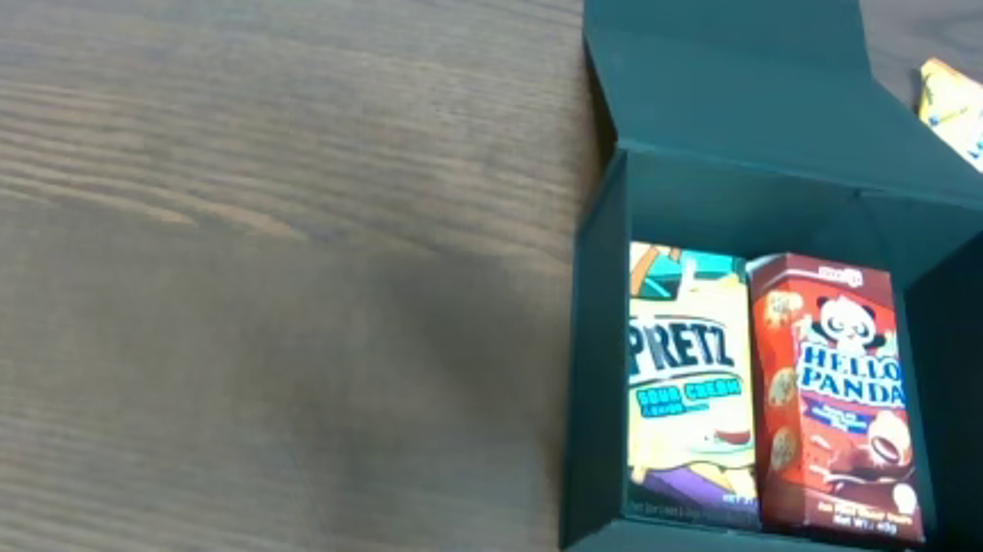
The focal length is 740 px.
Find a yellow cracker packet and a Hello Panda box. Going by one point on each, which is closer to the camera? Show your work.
Yellow cracker packet: at (965, 110), depth ~ 46.3 cm
Hello Panda box: at (838, 471), depth ~ 33.0 cm
Depths: 33.0 < 46.3
Closer to the camera: Hello Panda box
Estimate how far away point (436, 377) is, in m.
0.381
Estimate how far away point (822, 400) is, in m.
0.342
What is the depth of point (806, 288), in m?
0.366
